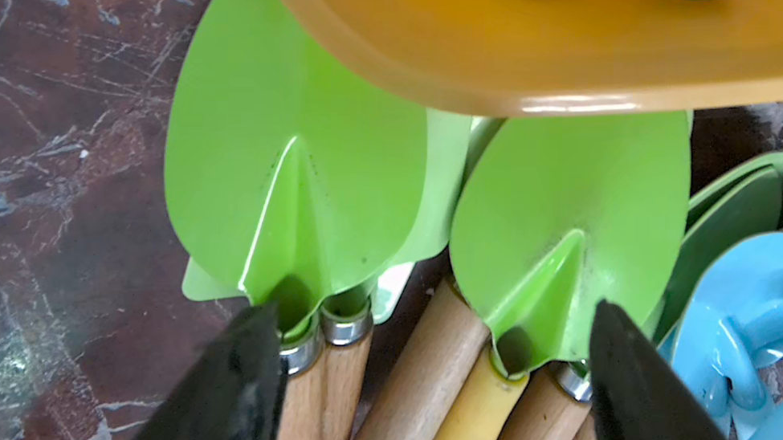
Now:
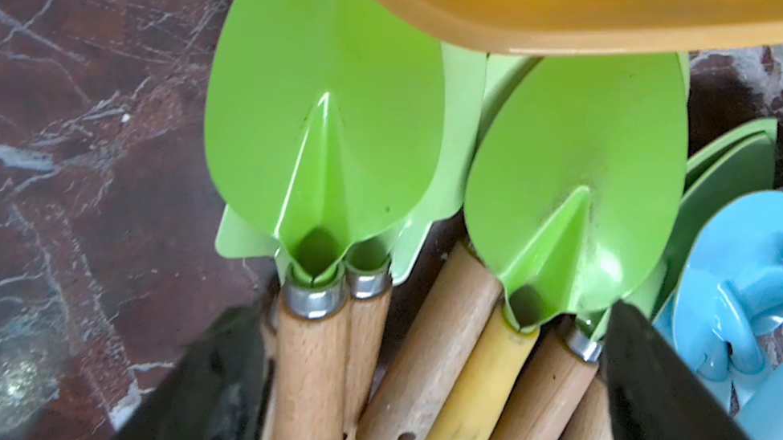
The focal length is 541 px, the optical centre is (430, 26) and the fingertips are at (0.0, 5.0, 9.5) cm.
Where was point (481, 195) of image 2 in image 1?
[467, 238]
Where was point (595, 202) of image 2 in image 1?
[590, 246]
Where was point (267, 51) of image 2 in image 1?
[230, 95]
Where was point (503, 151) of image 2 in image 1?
[491, 195]
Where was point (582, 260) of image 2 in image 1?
[575, 305]
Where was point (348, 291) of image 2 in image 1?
[324, 339]
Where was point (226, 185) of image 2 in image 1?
[188, 238]
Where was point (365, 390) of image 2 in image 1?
[345, 434]
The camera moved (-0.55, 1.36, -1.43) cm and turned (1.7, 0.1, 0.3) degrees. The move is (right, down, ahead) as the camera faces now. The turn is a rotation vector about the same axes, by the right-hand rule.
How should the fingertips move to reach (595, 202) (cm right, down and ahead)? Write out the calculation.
Same point in image 1: (590, 246)
Lens distortion: small
With the camera's turn undone = (590, 246) rotated by (-1.7, -0.1, -0.3) degrees = (592, 264)
Disparity in y = 264 - 202 = 62 px
Pixels from centre = 264 - 26 = 238 px
Depth = (focal length * move down - pixels from centre * move ahead) / disparity = (541 * 1.36 - 238 * (-1.43)) / 62 = (735.76 - (-340.34)) / 62 = 1076.1 / 62 = 17.4 cm
Right of the camera ~ 5.3 cm
Down from the camera ~ 5.3 cm
From the fingertips = (right, down, depth) - fingertips = (5.3, 5.3, 17.4) - (0.0, 5.0, 9.5) = (5.3, 0.3, 7.9) cm
Between the fingers? no
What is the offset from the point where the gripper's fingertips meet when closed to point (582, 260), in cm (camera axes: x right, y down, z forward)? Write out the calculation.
Same point in image 1: (575, 305)
Lens distortion: small
With the camera's turn undone = (575, 305) rotated by (-1.7, -0.1, -0.3) degrees = (578, 325)
Disparity in y = 325 - 260 = 65 px
Pixels from centre = 325 - 26 = 299 px
Depth = (focal length * move down - pixels from centre * move ahead) / disparity = (541 * 1.36 - 299 * (-1.43)) / 65 = (735.76 - (-427.57)) / 65 = 1163.33 / 65 = 17.9 cm
Right of the camera ~ 5.0 cm
Down from the camera ~ 7.2 cm
From the fingertips = (right, down, depth) - fingertips = (5.0, 7.2, 17.9) - (0.0, 5.0, 9.5) = (5.0, 2.2, 8.4) cm
Between the fingers? no
